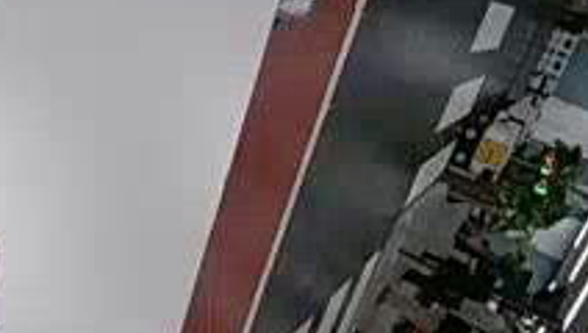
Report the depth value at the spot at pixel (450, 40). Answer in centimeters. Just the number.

496

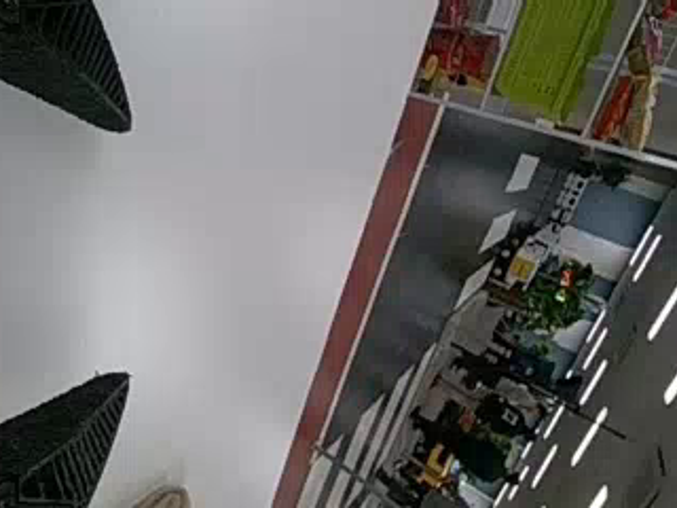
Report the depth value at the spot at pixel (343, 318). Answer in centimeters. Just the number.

300

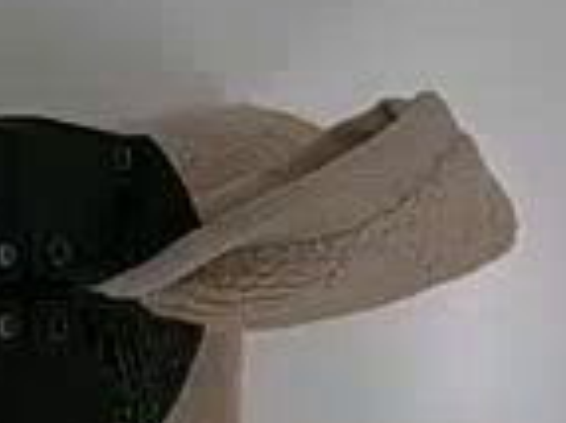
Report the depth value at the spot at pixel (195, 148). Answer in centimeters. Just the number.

27

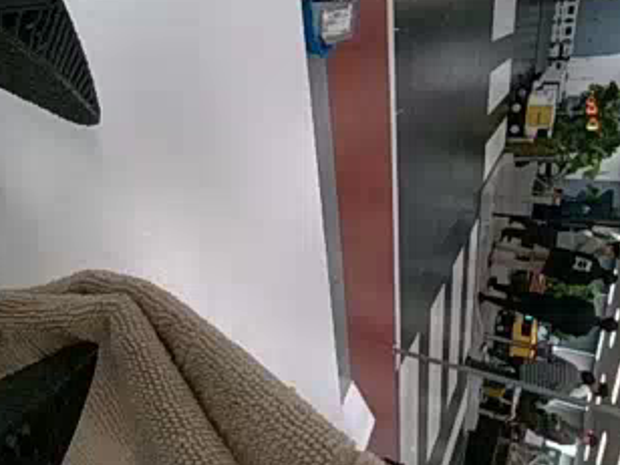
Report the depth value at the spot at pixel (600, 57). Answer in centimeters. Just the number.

835

